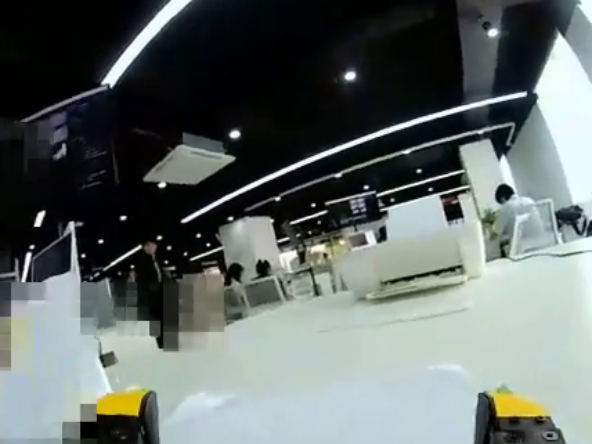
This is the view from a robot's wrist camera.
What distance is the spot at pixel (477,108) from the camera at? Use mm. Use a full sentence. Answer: In this image, the depth of the spot at pixel (477,108) is roughly 3869mm.
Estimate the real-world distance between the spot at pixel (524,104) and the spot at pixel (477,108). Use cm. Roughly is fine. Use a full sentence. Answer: Measured point to point, the spot at pixel (524,104) and the spot at pixel (477,108) are 94cm apart.
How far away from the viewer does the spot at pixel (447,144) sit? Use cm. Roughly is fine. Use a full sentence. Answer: Relative to the camera, the spot at pixel (447,144) sits at a depth of 499cm.
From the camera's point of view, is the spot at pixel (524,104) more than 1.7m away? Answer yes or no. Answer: Yes.
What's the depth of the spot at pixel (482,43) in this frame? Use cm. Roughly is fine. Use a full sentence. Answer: The distance from the camera to the spot at pixel (482,43) is 231cm.
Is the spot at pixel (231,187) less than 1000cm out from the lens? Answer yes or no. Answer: Yes.
